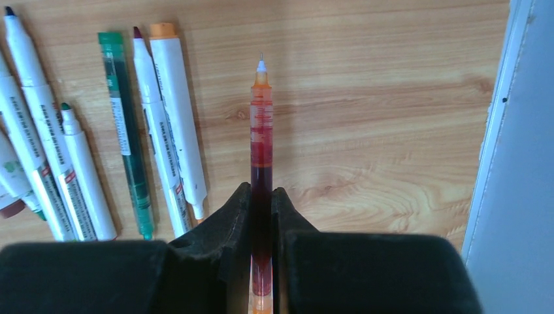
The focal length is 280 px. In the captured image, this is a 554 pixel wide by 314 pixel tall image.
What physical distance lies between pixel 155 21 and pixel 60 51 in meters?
0.05

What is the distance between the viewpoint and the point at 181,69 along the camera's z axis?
0.440ft

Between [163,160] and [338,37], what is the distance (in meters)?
0.11

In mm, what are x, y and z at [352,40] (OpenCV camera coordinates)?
(40, -59, 144)

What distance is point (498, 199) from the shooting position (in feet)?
0.65

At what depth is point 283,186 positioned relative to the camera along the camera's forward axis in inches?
6.80

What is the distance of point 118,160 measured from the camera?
15.5 centimetres

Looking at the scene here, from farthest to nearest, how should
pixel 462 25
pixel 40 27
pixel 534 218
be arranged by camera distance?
pixel 534 218
pixel 462 25
pixel 40 27

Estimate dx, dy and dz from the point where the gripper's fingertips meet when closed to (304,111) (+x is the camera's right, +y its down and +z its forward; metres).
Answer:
(0.022, -0.042, 0.006)

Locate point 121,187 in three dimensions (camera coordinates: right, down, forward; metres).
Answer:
(-0.089, 0.019, 0.161)

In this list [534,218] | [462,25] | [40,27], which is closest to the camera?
[40,27]

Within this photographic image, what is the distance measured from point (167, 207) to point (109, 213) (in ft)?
0.11

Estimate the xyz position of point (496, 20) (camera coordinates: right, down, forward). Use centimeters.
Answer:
(11.9, -7.2, 14.8)

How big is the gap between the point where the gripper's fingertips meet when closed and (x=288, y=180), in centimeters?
2.7

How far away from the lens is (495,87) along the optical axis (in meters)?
0.16

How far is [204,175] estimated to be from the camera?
16.4 cm

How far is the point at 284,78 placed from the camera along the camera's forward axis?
0.15 metres

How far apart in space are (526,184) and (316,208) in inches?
5.63

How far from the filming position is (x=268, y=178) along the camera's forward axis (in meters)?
0.12

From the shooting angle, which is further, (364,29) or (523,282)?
(523,282)

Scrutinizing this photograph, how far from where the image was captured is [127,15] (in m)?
0.13

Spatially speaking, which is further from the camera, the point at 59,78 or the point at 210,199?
the point at 210,199

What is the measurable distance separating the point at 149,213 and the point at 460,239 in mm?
218

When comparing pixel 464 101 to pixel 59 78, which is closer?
pixel 59 78

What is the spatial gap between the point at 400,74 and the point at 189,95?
0.11 m

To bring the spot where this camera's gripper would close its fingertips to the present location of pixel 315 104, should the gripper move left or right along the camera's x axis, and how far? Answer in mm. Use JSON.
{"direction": "right", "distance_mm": 29}

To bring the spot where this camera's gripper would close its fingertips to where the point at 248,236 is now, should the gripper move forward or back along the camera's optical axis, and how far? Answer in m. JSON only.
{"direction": "back", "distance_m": 0.047}
